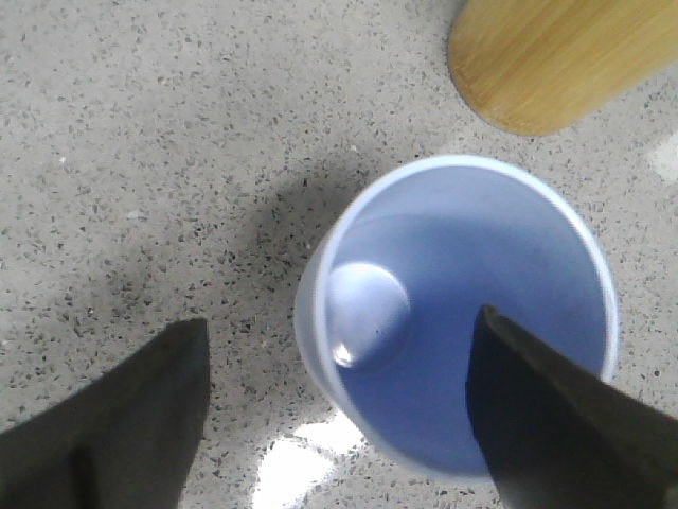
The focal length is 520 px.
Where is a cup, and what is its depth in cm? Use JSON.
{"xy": [450, 235], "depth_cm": 17.4}
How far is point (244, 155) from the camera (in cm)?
23.1
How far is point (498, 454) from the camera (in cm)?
10.1
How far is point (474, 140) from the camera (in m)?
0.25
